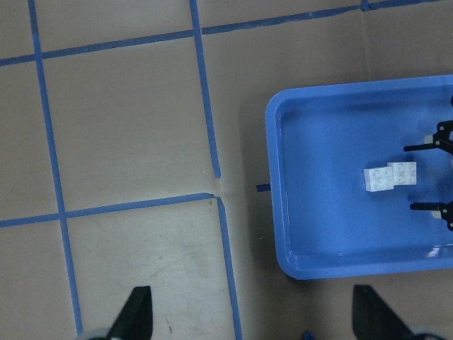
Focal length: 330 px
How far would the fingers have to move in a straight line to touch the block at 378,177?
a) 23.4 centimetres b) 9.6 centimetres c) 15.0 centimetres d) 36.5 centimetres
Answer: d) 36.5 centimetres
